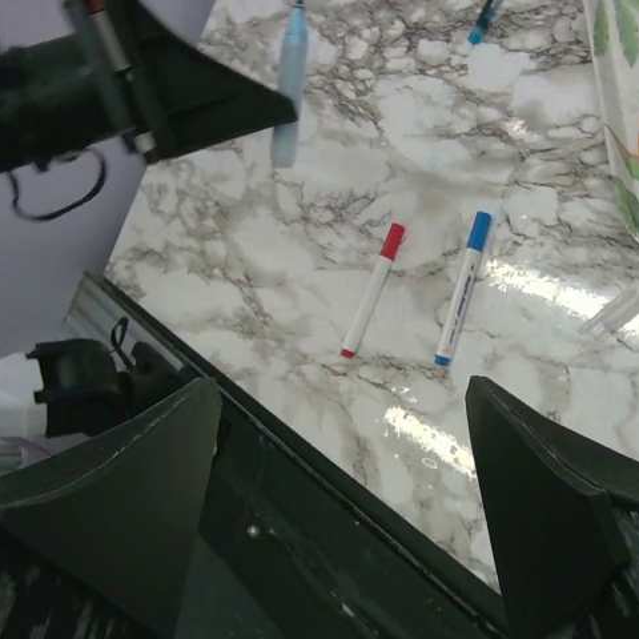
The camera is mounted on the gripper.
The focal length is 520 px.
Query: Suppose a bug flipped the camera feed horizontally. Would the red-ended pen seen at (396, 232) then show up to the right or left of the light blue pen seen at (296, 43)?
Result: left
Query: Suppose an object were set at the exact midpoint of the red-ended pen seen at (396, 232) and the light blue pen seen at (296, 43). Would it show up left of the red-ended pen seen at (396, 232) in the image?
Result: yes
